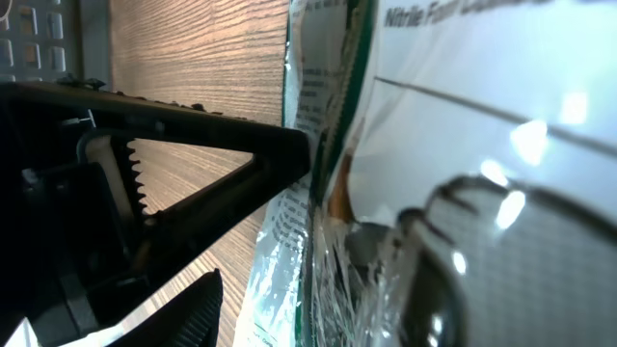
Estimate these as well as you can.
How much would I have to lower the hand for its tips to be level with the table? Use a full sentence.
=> To bring its tips level with the table, the hand must descend 2.3cm.
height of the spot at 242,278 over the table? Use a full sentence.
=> Measured up from the table, the spot at 242,278 is at 0.0cm.
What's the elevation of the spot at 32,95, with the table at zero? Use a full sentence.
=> Relative to the table, the height of the spot at 32,95 is 8.1cm.
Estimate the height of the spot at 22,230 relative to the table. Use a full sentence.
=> Relative to the table, the height of the spot at 22,230 is 8.5cm.
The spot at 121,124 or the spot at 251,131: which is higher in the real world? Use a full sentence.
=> Of the spot at 121,124 and the spot at 251,131, the spot at 121,124 is higher.
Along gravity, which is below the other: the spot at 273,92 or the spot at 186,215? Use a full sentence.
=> The one that's lower is the spot at 273,92.
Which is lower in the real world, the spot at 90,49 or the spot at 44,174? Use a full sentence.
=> Of the spot at 90,49 and the spot at 44,174, the spot at 90,49 is lower.
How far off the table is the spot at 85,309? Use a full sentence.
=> Measured up from the table, the spot at 85,309 is at 7.5cm.
